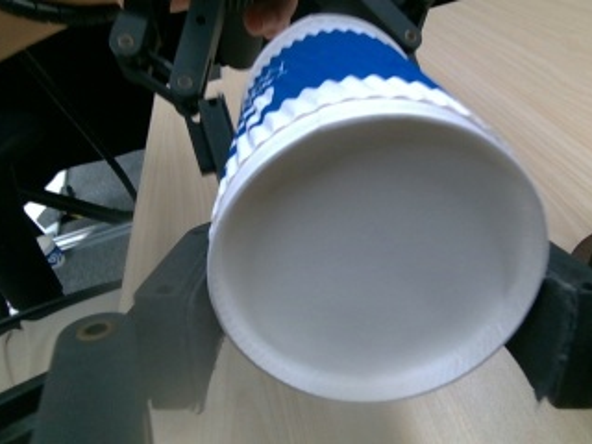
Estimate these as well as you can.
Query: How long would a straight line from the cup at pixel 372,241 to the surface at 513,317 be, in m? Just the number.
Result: 0.032
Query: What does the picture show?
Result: A close-up of a paper cup held by a gripper above a wooden surface.
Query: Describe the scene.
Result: A ridged paper cup is held between dark gripper fingers, with its pale round end facing the camera. Another dark mechanical gripper is at the top, near part of a hand. Below is a light wood-grain surface, with a grey floor visible to the left.
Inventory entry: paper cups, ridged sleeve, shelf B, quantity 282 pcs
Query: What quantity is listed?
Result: 282 pcs
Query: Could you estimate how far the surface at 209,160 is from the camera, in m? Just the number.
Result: 0.135
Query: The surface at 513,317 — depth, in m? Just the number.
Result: 0.075
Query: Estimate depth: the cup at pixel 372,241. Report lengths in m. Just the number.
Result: 0.072
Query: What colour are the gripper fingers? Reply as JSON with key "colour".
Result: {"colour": "black"}
